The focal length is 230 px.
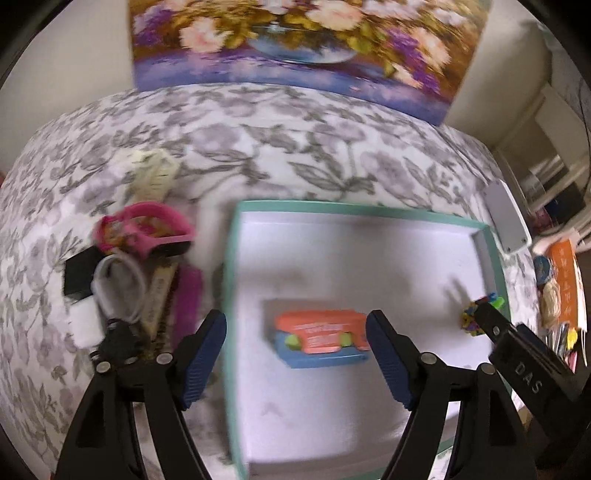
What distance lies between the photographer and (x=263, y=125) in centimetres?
25.2

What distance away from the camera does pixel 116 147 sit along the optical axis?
222 mm

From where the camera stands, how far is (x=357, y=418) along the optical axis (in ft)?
0.481

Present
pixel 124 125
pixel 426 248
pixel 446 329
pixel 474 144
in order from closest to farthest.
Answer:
1. pixel 446 329
2. pixel 426 248
3. pixel 124 125
4. pixel 474 144

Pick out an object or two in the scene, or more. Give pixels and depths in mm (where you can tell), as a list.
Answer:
- white box (506, 218)
- small black block (79, 277)
- flower painting (296, 37)
- cream ruler (155, 174): 200 mm
- floral grey-and-white cloth (296, 148): 242 mm

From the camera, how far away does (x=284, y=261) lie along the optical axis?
189mm

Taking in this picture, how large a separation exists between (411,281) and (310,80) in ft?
1.105

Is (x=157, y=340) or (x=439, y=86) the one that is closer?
(x=157, y=340)

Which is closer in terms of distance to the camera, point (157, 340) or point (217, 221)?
point (157, 340)

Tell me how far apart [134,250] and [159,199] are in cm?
7.8

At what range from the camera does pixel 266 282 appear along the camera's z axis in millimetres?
181

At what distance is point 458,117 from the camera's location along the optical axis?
1.130ft

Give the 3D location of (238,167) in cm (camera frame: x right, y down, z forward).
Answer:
(-5.9, -9.1, 22.3)

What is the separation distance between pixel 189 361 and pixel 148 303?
4.29 inches

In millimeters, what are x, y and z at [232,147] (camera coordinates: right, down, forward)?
(-70, -121, 230)

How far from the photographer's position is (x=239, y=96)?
27.7 centimetres

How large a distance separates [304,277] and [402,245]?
0.107 m

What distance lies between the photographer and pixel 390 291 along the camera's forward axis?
191 millimetres
